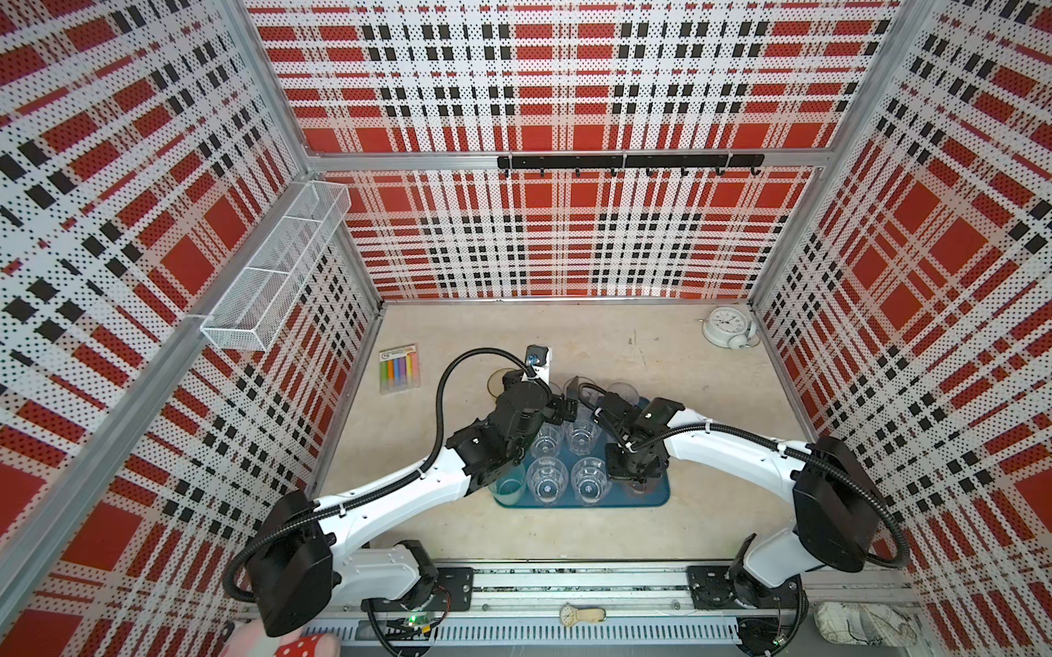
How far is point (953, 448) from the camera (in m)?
0.661
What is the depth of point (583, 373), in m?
1.069
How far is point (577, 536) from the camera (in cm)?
81.0
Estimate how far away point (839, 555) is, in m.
0.443
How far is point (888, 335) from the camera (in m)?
0.786
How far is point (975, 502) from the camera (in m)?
0.629
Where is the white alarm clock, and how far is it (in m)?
(726, 326), 1.113 m
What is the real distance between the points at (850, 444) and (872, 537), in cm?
54.7
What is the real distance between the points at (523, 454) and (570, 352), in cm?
52.2
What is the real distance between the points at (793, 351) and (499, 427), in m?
0.908
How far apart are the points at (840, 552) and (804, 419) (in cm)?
67.9
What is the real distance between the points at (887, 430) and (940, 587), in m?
0.269
